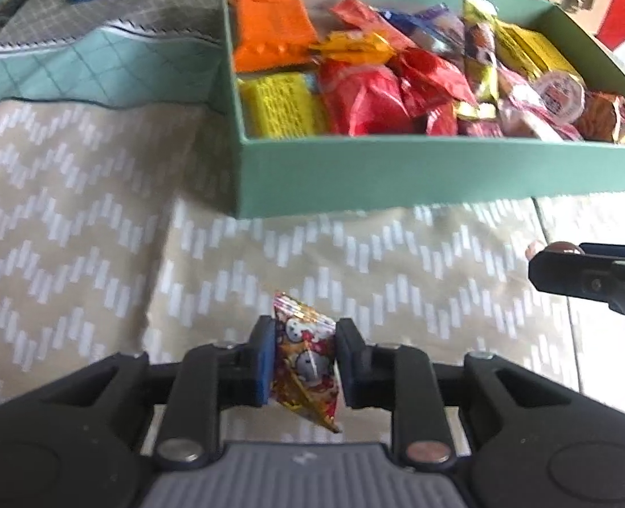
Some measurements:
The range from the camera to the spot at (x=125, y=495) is 0.048 m.
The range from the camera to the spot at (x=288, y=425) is 0.175 m.
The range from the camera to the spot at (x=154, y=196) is 0.222 m.
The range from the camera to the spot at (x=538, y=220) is 0.264 m.
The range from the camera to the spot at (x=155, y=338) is 0.180 m.
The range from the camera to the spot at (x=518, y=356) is 0.209 m.
